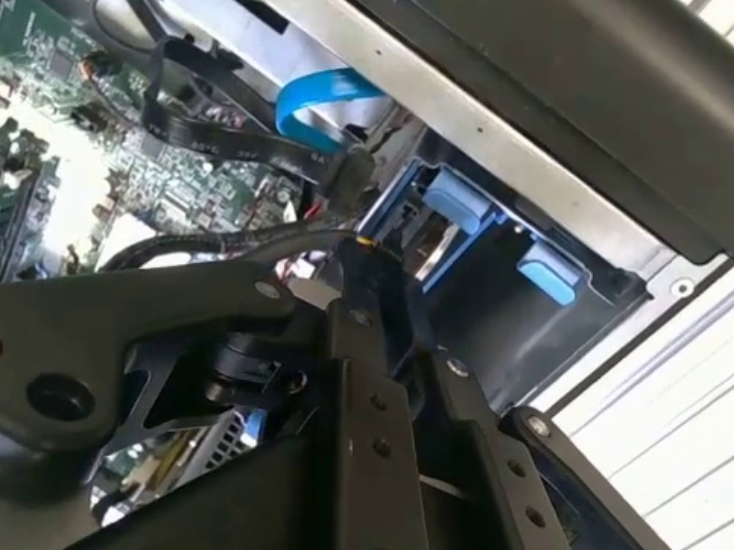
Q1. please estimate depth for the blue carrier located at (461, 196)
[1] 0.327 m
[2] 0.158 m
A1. 2

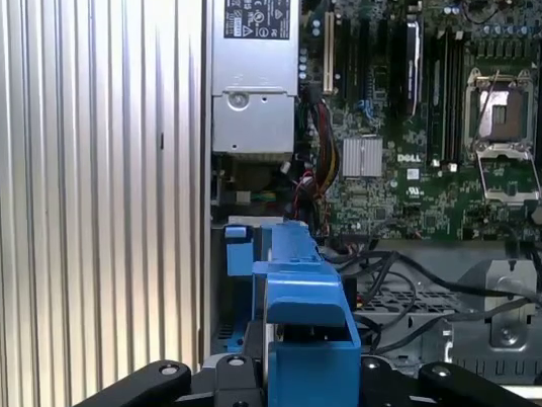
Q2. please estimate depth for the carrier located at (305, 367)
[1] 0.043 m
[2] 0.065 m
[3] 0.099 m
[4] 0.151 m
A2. 3

